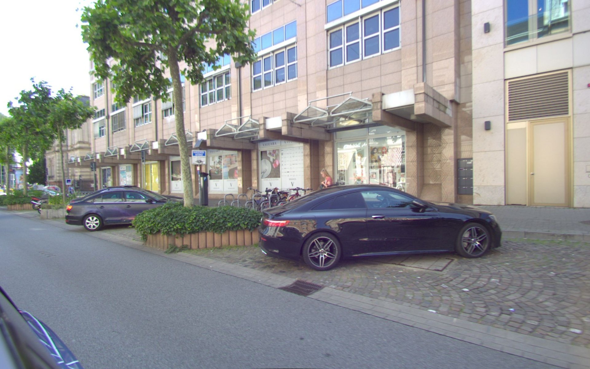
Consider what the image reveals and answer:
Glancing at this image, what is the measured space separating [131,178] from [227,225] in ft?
87.3

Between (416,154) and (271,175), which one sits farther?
(271,175)

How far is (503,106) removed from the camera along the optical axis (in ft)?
34.1

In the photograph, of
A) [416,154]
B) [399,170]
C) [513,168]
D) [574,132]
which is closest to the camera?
[574,132]

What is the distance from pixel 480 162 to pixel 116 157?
2788cm

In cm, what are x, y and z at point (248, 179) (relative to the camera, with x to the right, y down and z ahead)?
(-272, -27, 1967)

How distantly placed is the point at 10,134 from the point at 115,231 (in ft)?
67.9

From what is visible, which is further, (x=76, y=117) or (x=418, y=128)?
(x=76, y=117)

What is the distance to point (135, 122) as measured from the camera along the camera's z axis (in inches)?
1133

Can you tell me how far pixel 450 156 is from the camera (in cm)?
1153

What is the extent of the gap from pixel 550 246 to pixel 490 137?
571 cm

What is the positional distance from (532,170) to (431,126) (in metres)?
3.80

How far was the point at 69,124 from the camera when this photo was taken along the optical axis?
52.4 feet

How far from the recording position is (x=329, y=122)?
1321cm

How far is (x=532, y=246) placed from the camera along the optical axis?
6.07 meters

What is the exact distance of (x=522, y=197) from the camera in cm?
1029

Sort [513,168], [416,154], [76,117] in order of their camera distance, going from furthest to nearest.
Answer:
1. [76,117]
2. [416,154]
3. [513,168]

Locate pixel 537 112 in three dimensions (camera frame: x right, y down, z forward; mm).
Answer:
(8021, -2247, 9957)

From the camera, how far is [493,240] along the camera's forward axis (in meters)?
5.56

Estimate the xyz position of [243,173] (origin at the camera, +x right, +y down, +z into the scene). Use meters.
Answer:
(-2.94, -0.61, 19.42)

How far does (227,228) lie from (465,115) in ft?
32.3

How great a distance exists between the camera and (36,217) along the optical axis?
57.4ft

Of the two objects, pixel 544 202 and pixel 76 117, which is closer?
pixel 544 202
